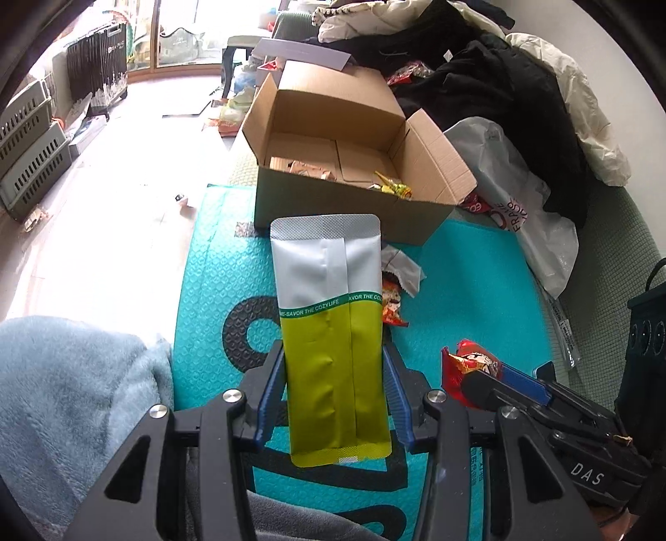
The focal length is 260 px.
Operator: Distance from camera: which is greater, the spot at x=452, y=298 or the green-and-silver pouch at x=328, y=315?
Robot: the spot at x=452, y=298
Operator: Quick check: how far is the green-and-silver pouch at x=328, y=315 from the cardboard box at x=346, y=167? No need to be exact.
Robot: approximately 337 millimeters
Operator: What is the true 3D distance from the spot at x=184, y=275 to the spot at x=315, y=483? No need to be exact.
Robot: approximately 243 millimeters
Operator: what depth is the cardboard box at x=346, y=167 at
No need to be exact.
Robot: approximately 381 millimeters
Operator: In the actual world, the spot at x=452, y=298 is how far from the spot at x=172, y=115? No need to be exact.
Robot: approximately 1500 millimeters
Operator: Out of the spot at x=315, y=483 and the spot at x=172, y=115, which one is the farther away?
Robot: the spot at x=172, y=115
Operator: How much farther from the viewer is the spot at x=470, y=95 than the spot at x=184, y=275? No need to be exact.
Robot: approximately 89 millimeters
